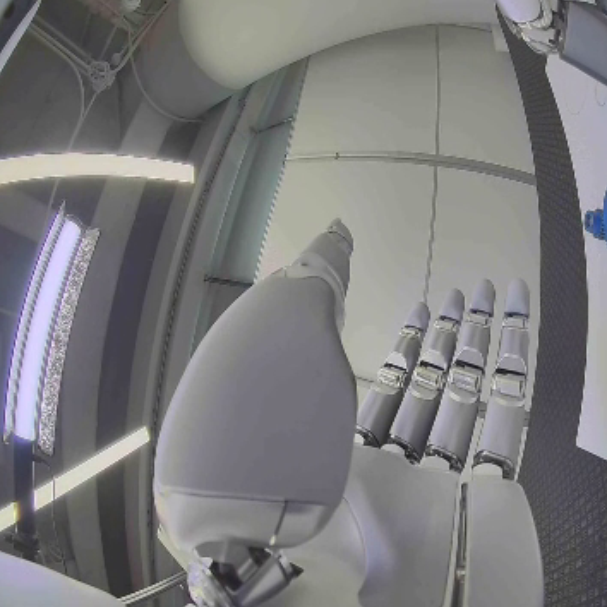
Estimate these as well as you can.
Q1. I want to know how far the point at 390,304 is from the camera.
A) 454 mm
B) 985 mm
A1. B

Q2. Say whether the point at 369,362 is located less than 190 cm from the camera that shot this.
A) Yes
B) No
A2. A

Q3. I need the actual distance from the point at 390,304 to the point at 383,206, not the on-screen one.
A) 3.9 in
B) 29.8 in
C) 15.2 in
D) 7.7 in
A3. C

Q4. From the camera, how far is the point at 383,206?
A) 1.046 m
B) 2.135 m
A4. A

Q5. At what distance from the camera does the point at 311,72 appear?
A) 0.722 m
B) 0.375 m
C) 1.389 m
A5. C

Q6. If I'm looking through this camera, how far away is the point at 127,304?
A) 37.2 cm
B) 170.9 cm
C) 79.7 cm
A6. B

